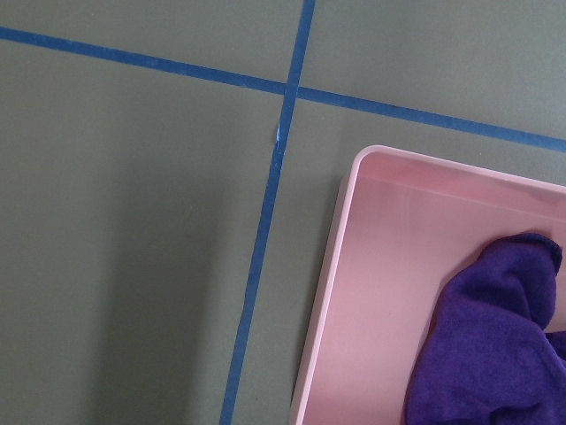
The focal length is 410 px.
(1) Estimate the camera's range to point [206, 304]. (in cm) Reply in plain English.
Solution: The depth is 35.0 cm.
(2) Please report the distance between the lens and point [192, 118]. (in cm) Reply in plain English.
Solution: 34.5 cm.
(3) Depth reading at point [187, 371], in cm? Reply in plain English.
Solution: Roughly 35.2 cm.
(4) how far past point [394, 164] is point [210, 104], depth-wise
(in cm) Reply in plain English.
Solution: Estimated 6.5 cm.
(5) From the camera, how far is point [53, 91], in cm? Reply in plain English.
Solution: Approximately 34.3 cm.
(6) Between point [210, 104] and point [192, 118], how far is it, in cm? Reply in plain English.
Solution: That's roughly 1.9 cm.
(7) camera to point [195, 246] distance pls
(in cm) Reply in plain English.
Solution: Estimated at 34.9 cm.
